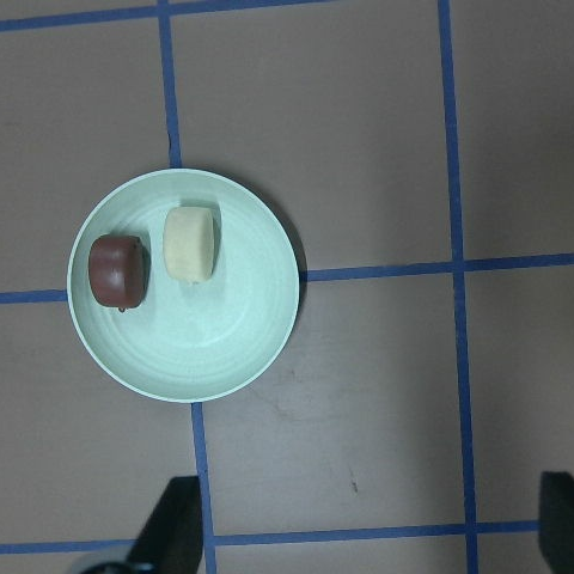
### Straight-line distance, gripper fingertips to the pale green plate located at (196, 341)?
about 362 mm

